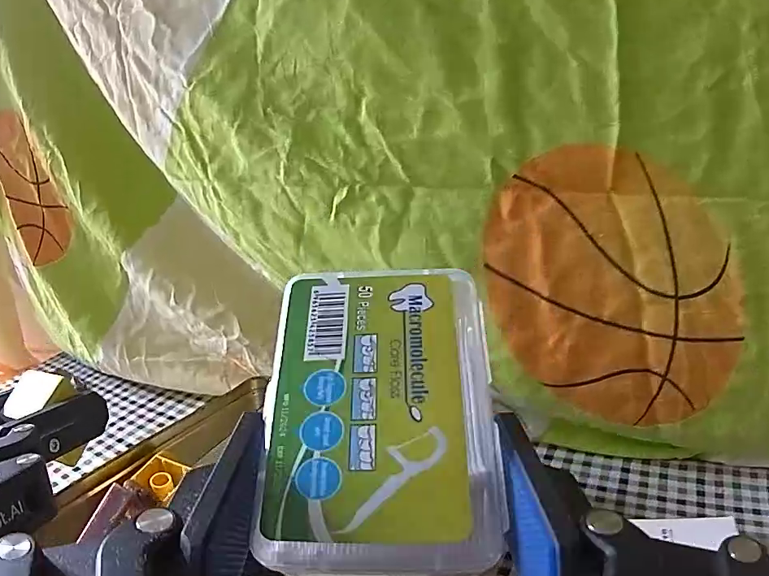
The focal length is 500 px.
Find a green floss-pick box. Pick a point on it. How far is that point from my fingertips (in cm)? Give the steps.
Where the fingertips would meet: at (379, 431), depth ≈ 12.9 cm
Green floss-pick box: at (380, 474), depth ≈ 9.6 cm
Ahead = object depth − fingertip depth = 9.6 − 12.9 = -3.3 cm
Right of the fingertips ≈ 0.0 cm
Down from the fingertips ≈ 0.0 cm
Total distance = √(ahead² + right² + down²) = √((-3.3)² + 0.0² + 0.0²) = 3.3 cm
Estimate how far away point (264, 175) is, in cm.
29.8
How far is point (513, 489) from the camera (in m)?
0.092
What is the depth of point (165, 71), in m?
0.295
